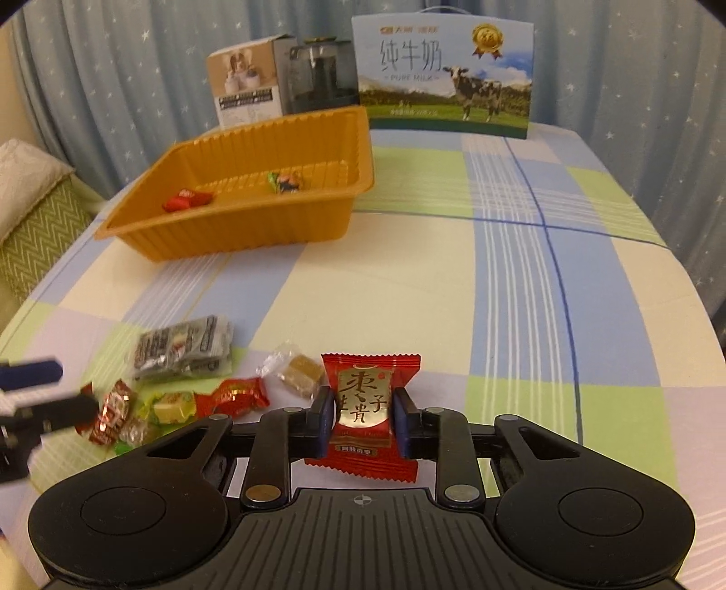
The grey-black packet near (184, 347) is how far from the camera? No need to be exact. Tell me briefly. It's roughly 8 in from the lens.
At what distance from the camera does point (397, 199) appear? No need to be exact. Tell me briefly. About 13 in from the camera.
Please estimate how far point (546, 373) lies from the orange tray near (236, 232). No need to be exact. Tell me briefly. The distance is about 10 in.
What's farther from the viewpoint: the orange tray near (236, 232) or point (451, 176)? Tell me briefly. I'd go with point (451, 176).
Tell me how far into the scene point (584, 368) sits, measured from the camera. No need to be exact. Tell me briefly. The depth is 7 in.
